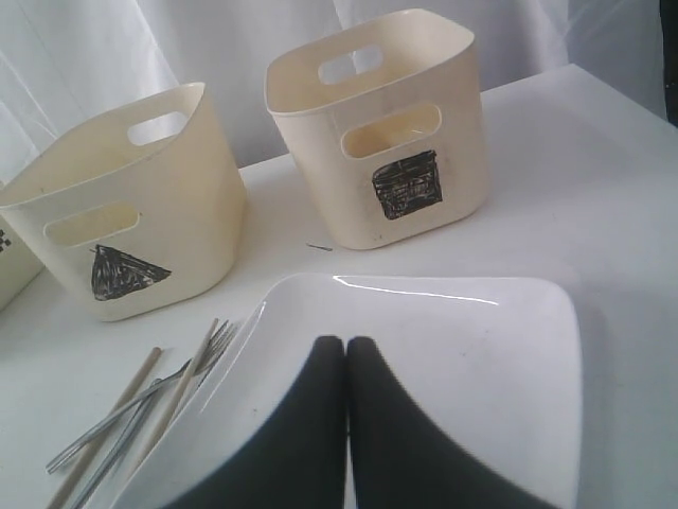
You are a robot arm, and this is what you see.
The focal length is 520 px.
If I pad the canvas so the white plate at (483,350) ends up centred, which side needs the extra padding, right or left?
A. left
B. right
B
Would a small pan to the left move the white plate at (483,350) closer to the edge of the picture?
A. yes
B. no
A
